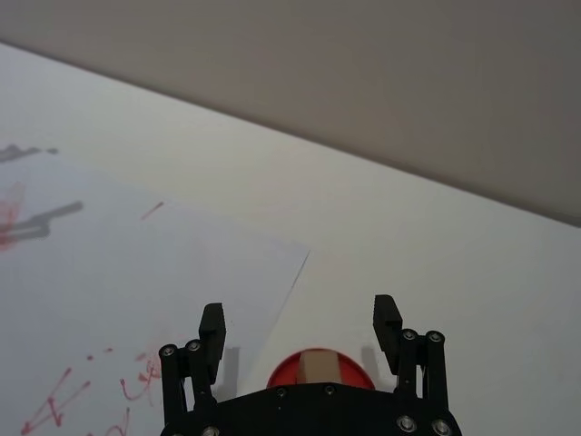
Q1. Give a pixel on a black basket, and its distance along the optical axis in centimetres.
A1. This image doesn't seem to have a black basket in it.

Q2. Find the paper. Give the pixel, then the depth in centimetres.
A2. (137, 263), 25.5 cm

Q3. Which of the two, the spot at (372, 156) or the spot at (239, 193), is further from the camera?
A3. the spot at (372, 156)

